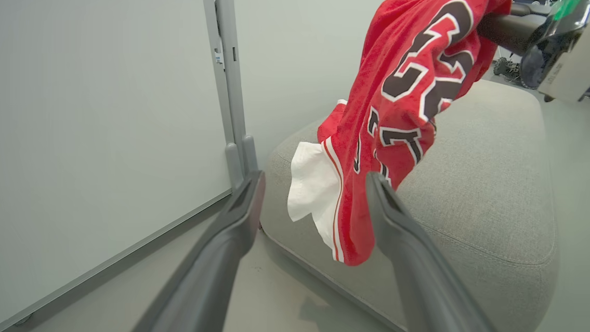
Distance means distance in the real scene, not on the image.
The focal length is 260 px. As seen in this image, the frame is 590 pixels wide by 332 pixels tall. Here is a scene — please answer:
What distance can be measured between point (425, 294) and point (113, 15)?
24.44 inches

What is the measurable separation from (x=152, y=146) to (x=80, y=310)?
0.410 meters

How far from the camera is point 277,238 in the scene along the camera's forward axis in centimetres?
59.8

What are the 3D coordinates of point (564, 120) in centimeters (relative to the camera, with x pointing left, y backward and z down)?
(-193.9, -163.5, -32.4)

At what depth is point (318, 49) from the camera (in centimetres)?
94.3

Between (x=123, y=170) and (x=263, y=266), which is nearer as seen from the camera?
(x=123, y=170)

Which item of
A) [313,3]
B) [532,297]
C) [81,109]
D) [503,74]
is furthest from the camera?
[503,74]

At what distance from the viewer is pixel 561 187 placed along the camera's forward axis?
1.017 meters

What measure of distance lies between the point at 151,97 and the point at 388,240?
2.013ft

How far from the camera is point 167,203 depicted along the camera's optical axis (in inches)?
26.92

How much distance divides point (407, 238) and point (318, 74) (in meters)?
1.003

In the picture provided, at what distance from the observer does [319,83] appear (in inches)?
40.02

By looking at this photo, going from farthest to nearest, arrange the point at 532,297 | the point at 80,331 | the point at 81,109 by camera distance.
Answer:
the point at 80,331 > the point at 81,109 > the point at 532,297

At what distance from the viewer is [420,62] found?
0.192m

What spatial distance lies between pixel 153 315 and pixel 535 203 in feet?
1.794

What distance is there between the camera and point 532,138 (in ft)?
1.912

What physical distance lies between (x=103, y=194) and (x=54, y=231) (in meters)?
0.107

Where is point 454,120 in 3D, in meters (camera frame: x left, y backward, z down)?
(-0.410, -0.621, -0.117)

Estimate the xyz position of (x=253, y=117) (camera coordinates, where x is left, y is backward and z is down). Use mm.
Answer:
(129, -817, -157)

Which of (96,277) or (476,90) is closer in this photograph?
(96,277)

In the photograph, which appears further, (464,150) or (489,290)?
(464,150)

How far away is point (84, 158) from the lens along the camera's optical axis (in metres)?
0.503

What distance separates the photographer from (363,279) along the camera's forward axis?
1.507 feet
